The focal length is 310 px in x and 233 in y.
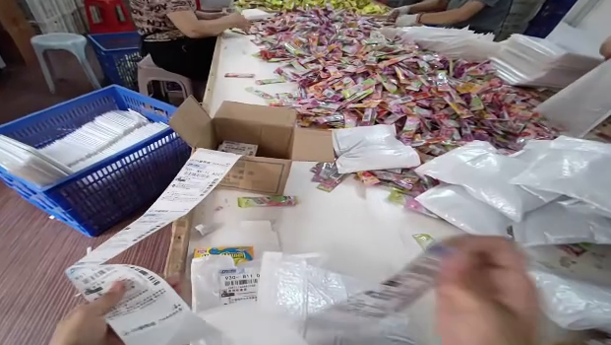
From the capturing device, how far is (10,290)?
0.953 metres

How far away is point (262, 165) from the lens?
1.790ft

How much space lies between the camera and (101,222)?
1.151 m

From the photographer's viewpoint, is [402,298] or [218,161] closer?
[402,298]

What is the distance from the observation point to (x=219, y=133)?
2.155 feet

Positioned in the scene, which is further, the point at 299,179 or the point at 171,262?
the point at 299,179

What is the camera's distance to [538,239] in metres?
0.620

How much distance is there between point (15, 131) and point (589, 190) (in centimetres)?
159.9

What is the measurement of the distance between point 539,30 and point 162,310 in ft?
13.808

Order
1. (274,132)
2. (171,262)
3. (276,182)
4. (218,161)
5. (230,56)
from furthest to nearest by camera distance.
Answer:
1. (230,56)
2. (274,132)
3. (276,182)
4. (218,161)
5. (171,262)

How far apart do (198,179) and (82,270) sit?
0.217 meters

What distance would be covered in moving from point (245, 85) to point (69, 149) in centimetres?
76.8

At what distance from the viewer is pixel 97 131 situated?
1219 millimetres

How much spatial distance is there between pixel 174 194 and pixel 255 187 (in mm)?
177

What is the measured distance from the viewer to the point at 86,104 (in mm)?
1257

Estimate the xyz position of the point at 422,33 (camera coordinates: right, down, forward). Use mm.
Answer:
(479, -769, 1433)

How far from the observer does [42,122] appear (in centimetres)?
110.3

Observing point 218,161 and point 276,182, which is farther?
point 276,182

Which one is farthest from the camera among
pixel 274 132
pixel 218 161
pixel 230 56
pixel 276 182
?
pixel 230 56

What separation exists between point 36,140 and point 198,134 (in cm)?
100.5

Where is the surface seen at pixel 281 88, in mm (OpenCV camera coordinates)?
(-87, -371, 1063)

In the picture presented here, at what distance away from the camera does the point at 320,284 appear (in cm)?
40.3

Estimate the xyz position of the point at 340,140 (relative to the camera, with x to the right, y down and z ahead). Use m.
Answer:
(0.077, -0.101, 0.771)
